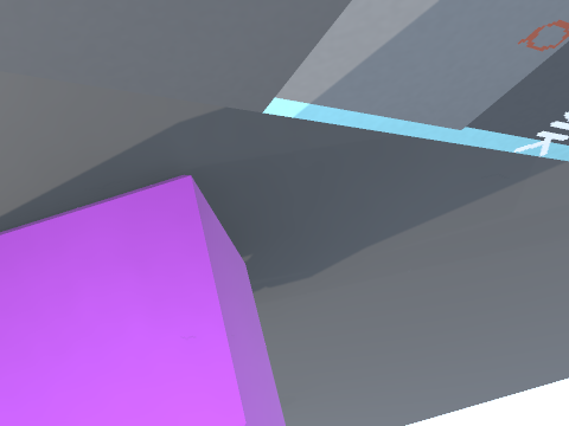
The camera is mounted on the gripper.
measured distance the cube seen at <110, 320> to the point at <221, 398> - 0.017 metres.
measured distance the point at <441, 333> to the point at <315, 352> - 0.048 metres.
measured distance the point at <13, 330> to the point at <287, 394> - 0.179 metres.
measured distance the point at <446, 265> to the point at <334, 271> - 0.032 metres.
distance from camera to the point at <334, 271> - 0.134 metres.
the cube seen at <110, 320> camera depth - 0.076 metres.
